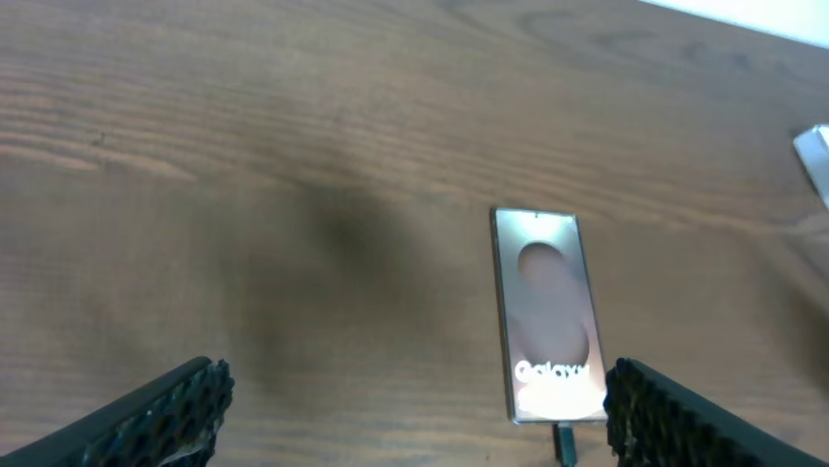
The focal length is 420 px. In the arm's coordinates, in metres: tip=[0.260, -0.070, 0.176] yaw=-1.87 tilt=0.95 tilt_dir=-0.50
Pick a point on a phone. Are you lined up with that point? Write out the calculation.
Phone: at (553, 367)
Going straight down, the gripper lands at: (333, 422)
Offset right in the image ≈ 0.150 m
Offset up in the image ≈ 0.038 m
Image right, in the arm's axes = (cos(yaw), sin(yaw)) = (cos(-1.87), sin(-1.87)) = (-0.295, -0.956)
Image up, in the arm's axes = (-sin(yaw), cos(yaw)) = (0.956, -0.295)
Move = offset right × image right + offset up × image up = 0.150 × (-0.295, -0.956) + 0.038 × (0.956, -0.295) = (-0.008, -0.155) m
Target = tip + move = (0.260, -0.070) + (-0.008, -0.155) = (0.252, -0.225) m
Distance to move = √((-0.008)² + (-0.155)²) = 0.155 m
Lined up (within 0.02 m)? 0.155 ≥ 0.02, so no
